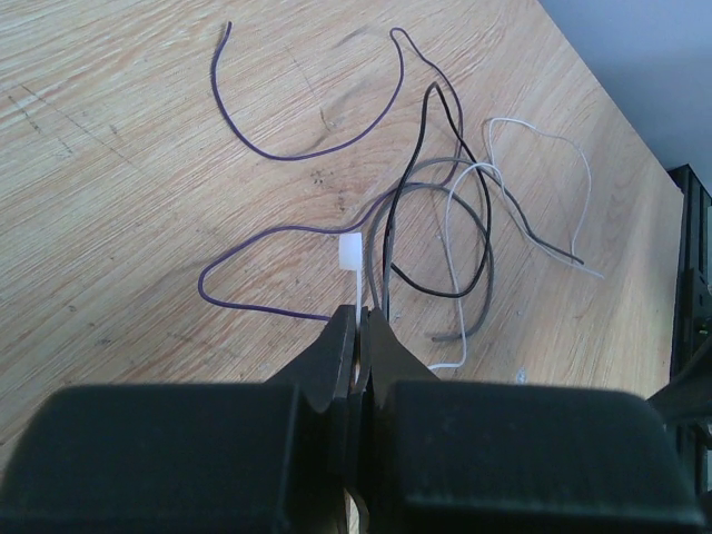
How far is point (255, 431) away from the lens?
0.032 meters

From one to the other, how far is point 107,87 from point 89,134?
0.089 ft

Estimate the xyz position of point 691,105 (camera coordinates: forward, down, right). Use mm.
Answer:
(575, -218, 447)

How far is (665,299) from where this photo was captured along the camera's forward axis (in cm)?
45.3

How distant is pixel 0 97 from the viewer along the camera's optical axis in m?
0.173

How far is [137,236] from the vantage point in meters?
0.185

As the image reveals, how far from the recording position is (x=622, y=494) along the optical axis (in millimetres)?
29

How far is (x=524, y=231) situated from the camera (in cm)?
34.5

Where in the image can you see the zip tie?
(350, 254)

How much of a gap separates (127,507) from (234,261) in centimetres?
18.2

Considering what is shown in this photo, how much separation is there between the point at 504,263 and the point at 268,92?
199 millimetres

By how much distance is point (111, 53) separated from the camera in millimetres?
204

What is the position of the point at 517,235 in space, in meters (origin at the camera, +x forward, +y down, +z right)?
(0.339, -0.026, 0.126)

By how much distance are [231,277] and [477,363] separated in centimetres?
16.0

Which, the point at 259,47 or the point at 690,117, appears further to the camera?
the point at 690,117

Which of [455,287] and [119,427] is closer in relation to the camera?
[119,427]

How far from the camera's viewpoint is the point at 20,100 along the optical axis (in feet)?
0.578

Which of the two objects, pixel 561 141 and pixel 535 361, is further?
pixel 561 141
